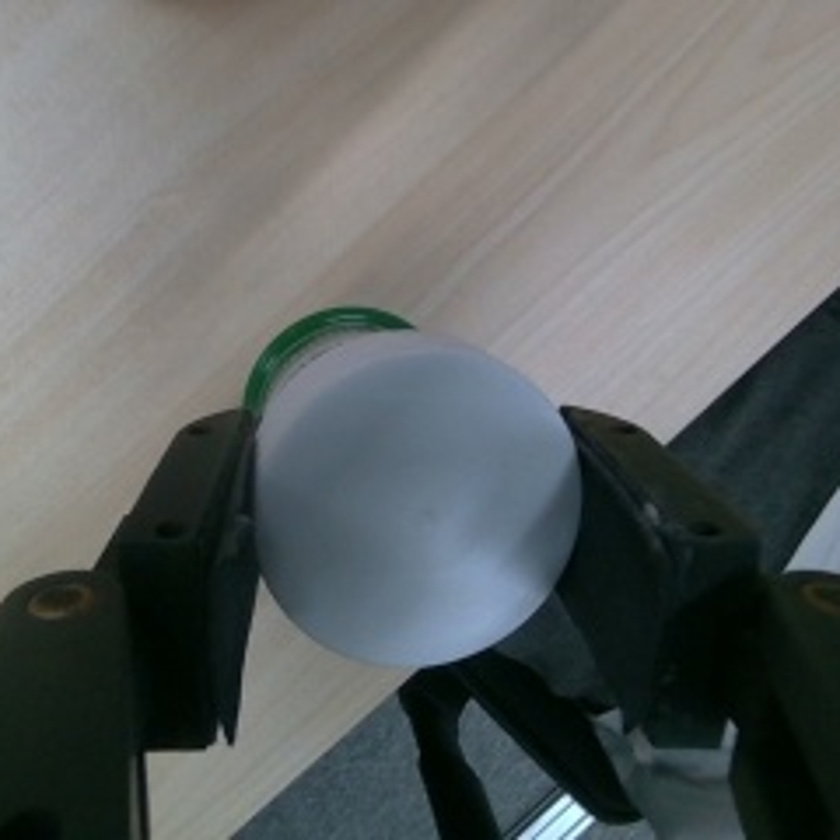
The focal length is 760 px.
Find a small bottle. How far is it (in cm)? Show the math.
Location: (418, 467)
Edges: (257, 486), (579, 486)
Size in the image = 579 - 257 = 322 px
True size ≈ 3.7 cm
Distance from the camera = focal length * true size / size in the image = 760 * 3.7 / 322 = 8.7 cm
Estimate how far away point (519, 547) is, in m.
0.085
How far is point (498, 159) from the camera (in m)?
0.193
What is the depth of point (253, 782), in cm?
23.0
